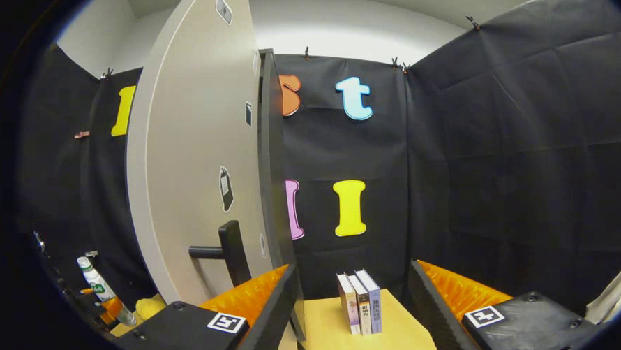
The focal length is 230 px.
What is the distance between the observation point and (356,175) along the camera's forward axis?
102.0cm

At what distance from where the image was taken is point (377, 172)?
1031 millimetres

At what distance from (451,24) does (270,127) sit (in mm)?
2037

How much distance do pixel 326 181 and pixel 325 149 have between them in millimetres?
165

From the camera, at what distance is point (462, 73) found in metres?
0.658

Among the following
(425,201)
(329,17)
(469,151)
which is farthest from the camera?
(329,17)

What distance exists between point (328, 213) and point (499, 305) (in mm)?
963

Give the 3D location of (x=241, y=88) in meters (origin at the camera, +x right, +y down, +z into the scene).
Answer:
(-0.107, -0.142, 0.298)

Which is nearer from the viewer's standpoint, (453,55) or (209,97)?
(209,97)

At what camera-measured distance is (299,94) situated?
99.2 cm

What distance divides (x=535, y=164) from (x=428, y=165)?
52.2cm

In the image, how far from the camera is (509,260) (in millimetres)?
467

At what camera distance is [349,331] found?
0.575m

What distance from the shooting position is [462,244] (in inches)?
27.25

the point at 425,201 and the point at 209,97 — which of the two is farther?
the point at 425,201

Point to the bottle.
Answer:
[98, 286]

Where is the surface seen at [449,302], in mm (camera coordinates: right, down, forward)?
(61, 71, 73)

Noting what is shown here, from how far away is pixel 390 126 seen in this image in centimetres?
104.4
